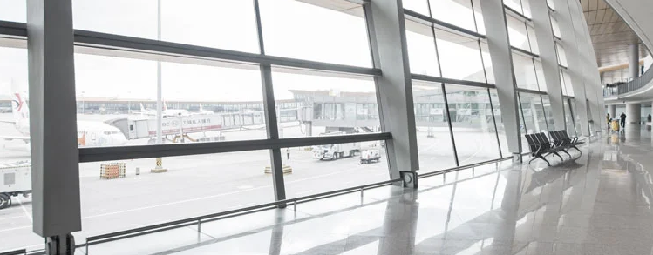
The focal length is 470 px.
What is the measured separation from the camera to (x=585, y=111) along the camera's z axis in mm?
24550

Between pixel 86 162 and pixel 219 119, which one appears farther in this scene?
pixel 219 119

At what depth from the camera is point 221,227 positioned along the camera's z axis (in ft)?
17.8

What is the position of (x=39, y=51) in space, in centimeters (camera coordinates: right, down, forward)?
(-242, -64, 404)

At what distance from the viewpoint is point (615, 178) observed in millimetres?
9355

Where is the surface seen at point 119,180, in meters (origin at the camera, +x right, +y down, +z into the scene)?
(-2.37, 0.61, 5.46)

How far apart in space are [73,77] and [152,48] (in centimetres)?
111

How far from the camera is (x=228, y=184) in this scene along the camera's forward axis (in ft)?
21.3

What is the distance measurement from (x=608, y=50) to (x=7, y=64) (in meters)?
46.6

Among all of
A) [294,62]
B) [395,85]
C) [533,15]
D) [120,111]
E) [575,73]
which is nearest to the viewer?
[120,111]

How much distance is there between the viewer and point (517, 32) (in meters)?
17.6

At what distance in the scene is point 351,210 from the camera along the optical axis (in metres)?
6.43

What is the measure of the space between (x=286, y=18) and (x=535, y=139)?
28.7ft

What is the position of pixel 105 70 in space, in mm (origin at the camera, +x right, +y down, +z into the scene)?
(-2494, -645, 5386)

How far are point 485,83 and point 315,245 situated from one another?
30.1 ft

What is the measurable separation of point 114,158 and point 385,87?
4909 mm

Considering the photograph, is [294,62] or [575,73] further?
[575,73]

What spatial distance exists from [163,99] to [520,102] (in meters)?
13.6

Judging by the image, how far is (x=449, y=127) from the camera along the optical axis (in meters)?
10.6

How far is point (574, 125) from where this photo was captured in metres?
24.9

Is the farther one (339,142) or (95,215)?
(339,142)

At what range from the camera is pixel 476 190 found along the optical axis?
26.7 feet

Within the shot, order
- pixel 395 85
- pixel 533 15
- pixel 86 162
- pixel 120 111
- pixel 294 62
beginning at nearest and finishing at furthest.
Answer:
pixel 86 162 → pixel 120 111 → pixel 294 62 → pixel 395 85 → pixel 533 15
